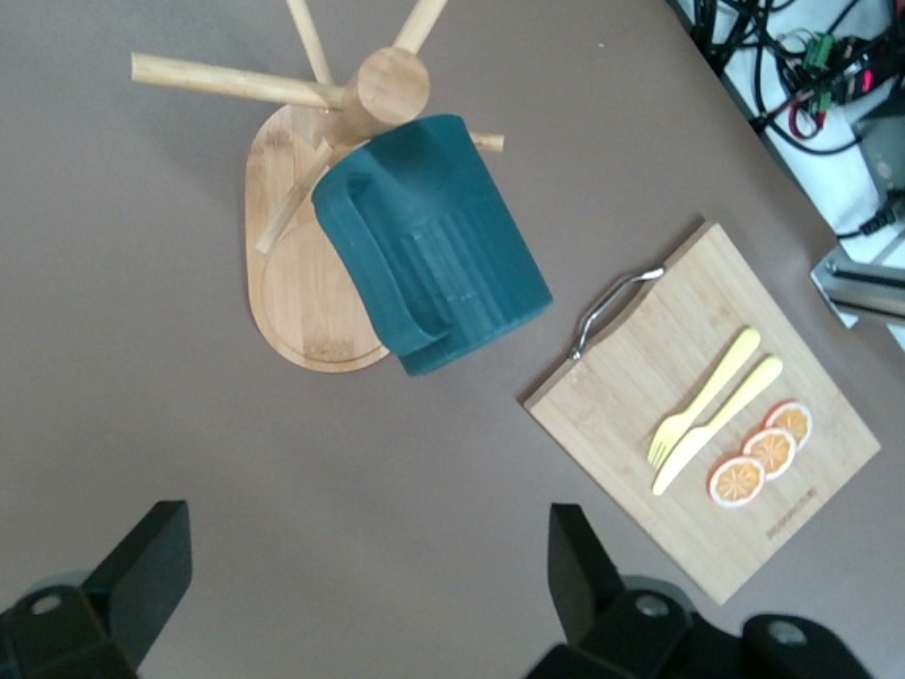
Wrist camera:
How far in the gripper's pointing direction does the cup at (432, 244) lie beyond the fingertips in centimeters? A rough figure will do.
9cm.
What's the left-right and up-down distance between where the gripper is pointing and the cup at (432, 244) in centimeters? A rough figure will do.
Right by 2cm / up by 8cm.
